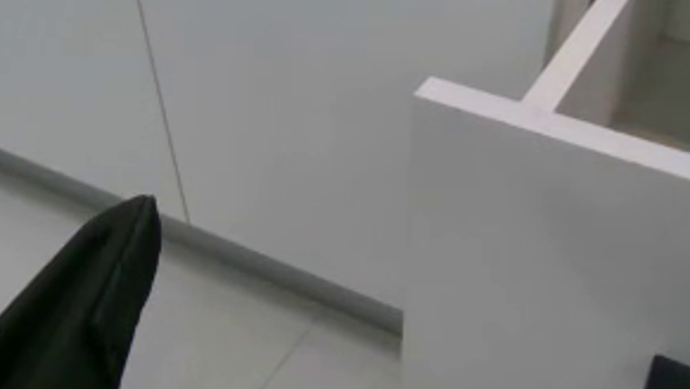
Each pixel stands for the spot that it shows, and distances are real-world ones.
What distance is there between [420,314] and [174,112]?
17.89 inches

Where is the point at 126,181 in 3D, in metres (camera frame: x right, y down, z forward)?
(-0.246, -0.012, 0.904)

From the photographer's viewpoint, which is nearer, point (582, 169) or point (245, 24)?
point (582, 169)

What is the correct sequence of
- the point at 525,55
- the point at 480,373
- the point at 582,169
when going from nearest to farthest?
the point at 582,169 → the point at 480,373 → the point at 525,55

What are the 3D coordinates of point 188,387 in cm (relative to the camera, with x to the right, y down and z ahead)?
(-16.6, 21.1, 82.7)

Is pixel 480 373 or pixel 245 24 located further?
pixel 245 24

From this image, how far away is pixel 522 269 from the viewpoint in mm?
357

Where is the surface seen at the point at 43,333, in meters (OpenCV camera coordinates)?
(-0.038, 0.018, 0.098)

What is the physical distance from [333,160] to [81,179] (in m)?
0.377

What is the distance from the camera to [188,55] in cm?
74.0

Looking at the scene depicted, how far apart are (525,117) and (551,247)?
63mm

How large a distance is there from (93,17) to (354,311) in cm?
41.0

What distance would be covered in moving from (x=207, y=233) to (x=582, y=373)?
63.6 centimetres

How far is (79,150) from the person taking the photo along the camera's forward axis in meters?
0.911

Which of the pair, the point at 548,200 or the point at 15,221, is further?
the point at 15,221

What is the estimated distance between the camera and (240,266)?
940mm

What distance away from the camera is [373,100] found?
65.5 centimetres

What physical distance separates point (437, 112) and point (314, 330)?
1.888ft

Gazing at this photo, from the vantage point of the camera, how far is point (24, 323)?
3.82 inches

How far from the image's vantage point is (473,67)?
1.932 feet

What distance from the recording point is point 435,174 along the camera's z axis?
0.353 m

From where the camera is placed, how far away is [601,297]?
34.2 cm

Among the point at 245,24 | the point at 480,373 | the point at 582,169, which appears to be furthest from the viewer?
the point at 245,24
